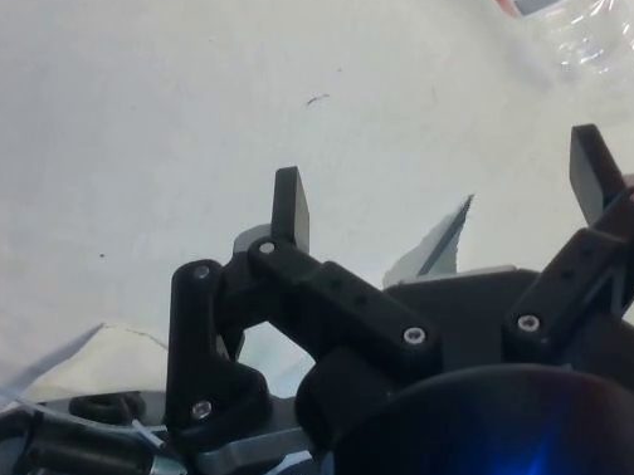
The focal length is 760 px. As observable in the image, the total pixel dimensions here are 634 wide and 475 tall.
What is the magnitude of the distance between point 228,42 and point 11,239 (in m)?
0.230

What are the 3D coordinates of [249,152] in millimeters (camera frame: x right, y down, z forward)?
(-46, -59, 532)

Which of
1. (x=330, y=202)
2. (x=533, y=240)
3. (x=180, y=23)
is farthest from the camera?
(x=533, y=240)

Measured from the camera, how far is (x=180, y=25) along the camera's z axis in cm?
45.9

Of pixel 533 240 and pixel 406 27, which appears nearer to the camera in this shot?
pixel 406 27

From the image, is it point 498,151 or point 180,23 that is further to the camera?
point 498,151

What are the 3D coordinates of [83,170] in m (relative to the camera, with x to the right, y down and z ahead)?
(-0.158, -0.045, 0.530)

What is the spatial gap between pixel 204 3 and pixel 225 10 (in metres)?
0.013

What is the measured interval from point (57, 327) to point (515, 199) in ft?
1.277

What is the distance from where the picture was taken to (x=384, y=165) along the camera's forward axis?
1.815 ft

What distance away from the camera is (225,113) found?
507mm

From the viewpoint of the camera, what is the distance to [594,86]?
0.445m

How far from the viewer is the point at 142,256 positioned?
0.597 metres

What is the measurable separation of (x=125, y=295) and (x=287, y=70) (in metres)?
0.249

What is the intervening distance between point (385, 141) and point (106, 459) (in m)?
0.437

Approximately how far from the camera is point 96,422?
717 mm

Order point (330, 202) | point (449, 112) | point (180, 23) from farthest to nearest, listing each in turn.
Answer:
point (330, 202), point (449, 112), point (180, 23)

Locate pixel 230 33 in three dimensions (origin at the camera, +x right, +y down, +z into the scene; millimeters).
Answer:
(-51, -122, 466)

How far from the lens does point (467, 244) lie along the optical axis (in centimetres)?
61.8

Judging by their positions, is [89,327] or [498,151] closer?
[498,151]

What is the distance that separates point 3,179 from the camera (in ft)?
1.734

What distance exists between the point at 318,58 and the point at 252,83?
45mm

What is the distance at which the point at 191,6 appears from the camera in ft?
1.481
